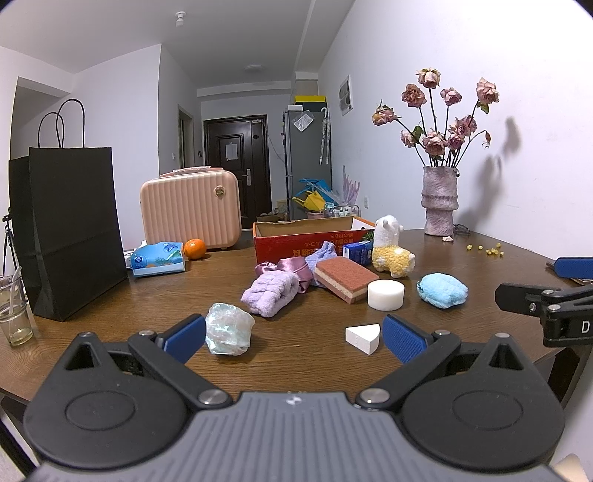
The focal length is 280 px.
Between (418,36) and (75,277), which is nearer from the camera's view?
(75,277)

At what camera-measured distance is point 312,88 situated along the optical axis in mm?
3600

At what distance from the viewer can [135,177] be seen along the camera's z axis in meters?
2.626

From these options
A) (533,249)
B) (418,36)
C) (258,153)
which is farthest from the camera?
(258,153)

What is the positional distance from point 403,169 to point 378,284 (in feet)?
4.264

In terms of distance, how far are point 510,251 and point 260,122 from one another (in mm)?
4865

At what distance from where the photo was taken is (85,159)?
0.437m

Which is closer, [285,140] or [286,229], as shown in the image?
[286,229]

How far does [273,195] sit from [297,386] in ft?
16.389

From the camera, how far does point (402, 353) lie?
4.47 inches

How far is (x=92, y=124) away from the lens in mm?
2371

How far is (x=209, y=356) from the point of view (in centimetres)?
31.6

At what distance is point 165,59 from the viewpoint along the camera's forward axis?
2475 mm

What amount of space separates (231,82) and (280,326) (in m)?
4.872

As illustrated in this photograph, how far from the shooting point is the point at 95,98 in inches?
90.41

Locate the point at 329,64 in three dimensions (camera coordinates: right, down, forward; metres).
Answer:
(0.405, -2.206, 2.794)

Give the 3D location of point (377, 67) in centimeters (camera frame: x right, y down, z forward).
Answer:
(57.5, -127.3, 159.5)

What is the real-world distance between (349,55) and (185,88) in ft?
8.580

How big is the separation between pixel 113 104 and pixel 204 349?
3347 millimetres

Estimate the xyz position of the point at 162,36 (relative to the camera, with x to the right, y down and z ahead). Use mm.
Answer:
(-1464, -2331, 2125)

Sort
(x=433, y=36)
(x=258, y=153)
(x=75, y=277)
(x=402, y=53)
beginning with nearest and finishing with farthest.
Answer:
(x=75, y=277)
(x=433, y=36)
(x=402, y=53)
(x=258, y=153)

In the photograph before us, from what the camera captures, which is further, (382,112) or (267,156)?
(267,156)

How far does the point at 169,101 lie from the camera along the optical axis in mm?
2860
